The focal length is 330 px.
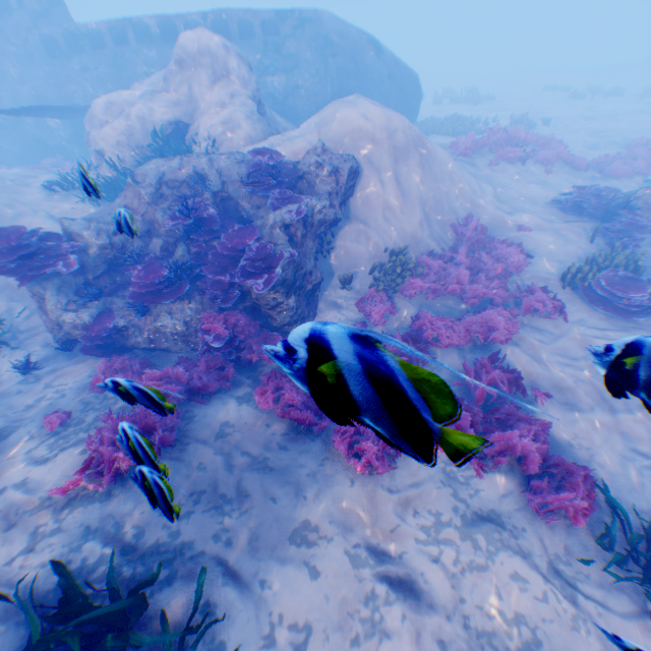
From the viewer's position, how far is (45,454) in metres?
5.33

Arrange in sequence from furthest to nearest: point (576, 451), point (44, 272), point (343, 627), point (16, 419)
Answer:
point (44, 272) > point (16, 419) > point (576, 451) > point (343, 627)

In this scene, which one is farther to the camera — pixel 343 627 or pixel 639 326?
pixel 639 326

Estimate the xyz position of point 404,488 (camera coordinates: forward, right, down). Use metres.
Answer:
(5.12, 1.24, 2.57)

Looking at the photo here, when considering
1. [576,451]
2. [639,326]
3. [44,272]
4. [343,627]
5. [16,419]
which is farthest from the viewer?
[639,326]

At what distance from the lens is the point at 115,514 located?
176 inches

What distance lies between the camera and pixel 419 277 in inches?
382

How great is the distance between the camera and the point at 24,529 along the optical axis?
433 cm

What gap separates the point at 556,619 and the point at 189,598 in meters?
4.55

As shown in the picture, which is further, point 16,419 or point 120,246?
point 120,246

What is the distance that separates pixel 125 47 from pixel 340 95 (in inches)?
458

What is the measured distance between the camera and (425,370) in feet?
2.19

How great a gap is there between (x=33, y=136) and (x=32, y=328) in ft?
56.9

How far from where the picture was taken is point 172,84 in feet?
42.1

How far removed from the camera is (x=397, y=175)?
33.2 ft

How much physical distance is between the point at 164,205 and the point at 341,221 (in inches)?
199

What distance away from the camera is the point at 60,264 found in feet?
25.2

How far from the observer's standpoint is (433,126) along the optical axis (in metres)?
21.5

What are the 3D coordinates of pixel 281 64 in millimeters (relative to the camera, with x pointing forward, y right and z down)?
(17234, -2343, -13814)

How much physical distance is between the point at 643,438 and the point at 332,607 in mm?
6478

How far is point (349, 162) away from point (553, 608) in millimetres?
9893

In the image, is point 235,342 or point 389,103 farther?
point 389,103

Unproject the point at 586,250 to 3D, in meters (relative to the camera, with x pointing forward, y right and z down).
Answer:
(10.98, 8.80, -2.52)
